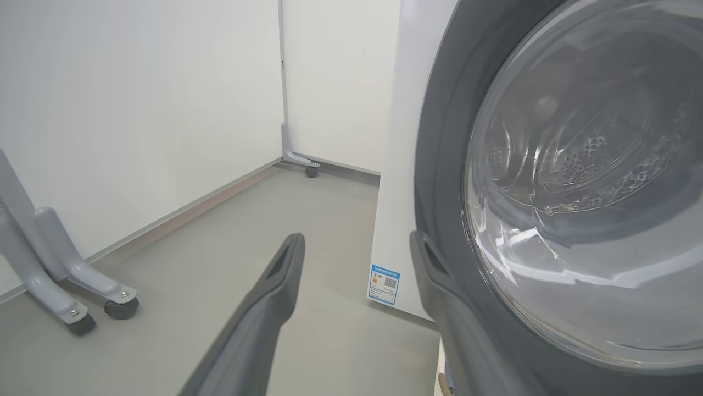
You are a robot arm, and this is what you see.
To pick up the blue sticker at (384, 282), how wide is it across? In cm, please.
6.0

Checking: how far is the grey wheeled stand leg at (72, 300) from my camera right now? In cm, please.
51.3

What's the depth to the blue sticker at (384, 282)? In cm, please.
56.5

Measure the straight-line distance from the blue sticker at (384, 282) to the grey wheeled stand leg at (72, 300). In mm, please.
627

